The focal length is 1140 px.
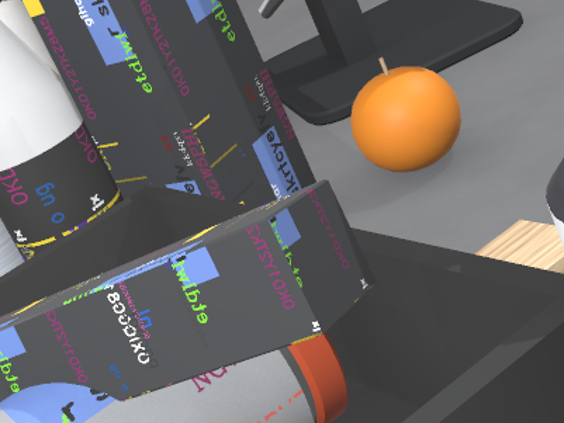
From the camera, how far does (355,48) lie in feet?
2.818

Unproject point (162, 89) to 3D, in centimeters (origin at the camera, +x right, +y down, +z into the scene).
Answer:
(-6.1, -6.2, 57.6)

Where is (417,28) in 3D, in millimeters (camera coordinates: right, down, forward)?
(103, -140, 877)

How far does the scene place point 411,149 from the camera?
62.4 cm

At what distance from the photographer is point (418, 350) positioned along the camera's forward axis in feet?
1.329

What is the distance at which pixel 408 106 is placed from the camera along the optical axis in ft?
2.027

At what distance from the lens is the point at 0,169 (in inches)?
21.40

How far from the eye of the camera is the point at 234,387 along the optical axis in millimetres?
379

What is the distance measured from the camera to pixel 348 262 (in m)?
0.355

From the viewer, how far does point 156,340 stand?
355 mm

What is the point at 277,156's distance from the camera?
2.067ft
